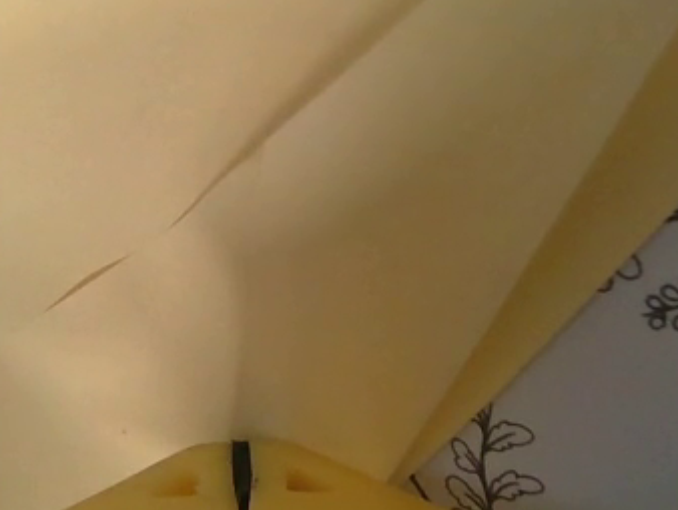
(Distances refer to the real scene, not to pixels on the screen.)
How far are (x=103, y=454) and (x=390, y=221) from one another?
0.056 metres

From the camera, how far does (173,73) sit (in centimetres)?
7.9

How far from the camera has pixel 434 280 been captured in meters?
0.075

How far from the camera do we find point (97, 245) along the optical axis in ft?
0.302

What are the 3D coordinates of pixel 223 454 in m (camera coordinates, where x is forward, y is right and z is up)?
(0.087, -0.013, -0.022)

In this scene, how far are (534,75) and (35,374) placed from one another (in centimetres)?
7.7

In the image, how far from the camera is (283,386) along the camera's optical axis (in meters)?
0.087

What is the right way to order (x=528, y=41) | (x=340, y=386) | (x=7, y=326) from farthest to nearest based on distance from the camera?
(x=7, y=326), (x=340, y=386), (x=528, y=41)

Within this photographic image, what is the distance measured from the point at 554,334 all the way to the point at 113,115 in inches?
1.98

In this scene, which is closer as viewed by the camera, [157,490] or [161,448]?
[157,490]

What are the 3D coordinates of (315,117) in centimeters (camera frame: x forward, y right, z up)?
(7.3, -0.2, 1.3)

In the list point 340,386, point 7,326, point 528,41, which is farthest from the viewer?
point 7,326

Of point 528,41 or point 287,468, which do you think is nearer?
point 528,41

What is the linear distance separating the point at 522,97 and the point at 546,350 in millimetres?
24

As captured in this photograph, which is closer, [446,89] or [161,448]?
[446,89]

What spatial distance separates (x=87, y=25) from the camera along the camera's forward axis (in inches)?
3.19

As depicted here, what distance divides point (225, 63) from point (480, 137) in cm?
2.6

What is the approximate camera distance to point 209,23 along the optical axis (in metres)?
0.075

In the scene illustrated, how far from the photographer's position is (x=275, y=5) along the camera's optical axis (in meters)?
0.072

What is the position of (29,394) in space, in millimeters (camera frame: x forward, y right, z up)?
(108, -44, -20)

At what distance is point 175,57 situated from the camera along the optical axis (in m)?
0.078

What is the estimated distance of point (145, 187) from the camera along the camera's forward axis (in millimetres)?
86

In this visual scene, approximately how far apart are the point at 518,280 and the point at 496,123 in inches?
0.56
